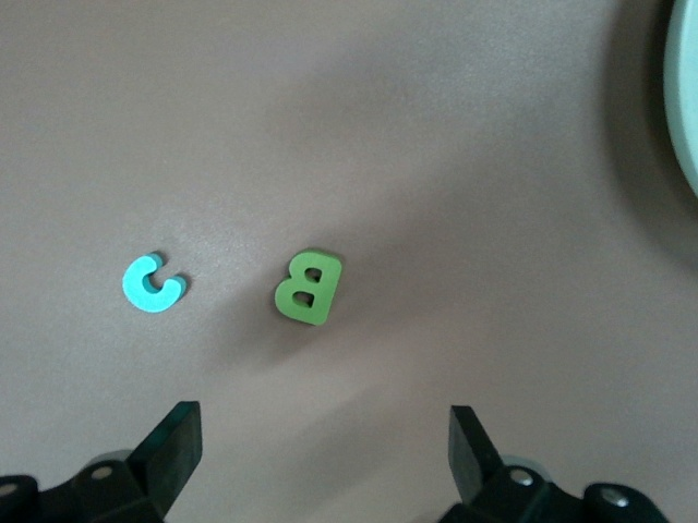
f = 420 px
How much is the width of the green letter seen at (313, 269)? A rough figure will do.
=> 2 cm.
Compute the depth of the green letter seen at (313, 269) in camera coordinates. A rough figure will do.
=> 19 cm.
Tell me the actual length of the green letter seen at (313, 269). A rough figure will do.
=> 3 cm.
